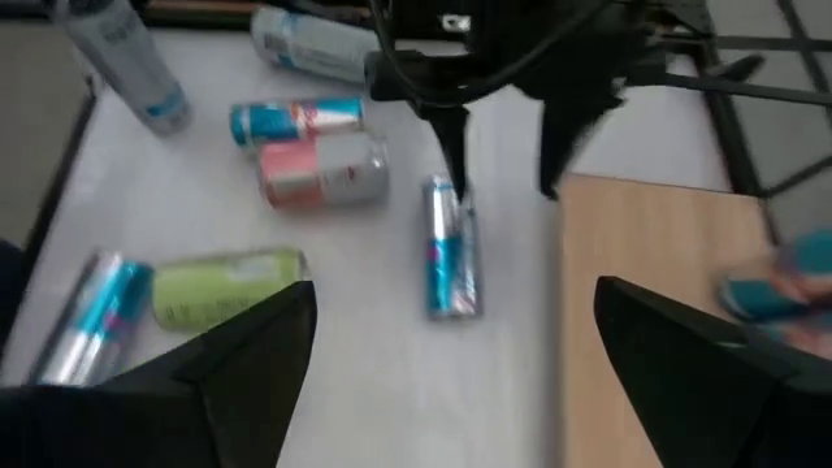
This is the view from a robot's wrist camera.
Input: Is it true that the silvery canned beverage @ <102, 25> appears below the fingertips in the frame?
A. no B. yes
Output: A.
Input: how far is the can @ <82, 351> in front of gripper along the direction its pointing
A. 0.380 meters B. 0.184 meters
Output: B.
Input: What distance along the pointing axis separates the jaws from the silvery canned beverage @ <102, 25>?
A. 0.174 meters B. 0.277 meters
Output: B.
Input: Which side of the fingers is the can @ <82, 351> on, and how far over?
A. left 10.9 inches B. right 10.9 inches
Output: A.
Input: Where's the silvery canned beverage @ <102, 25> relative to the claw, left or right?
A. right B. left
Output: B.
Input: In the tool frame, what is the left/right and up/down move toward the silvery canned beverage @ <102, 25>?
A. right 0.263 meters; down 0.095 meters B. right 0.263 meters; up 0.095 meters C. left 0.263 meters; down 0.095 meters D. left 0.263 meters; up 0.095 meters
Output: D.
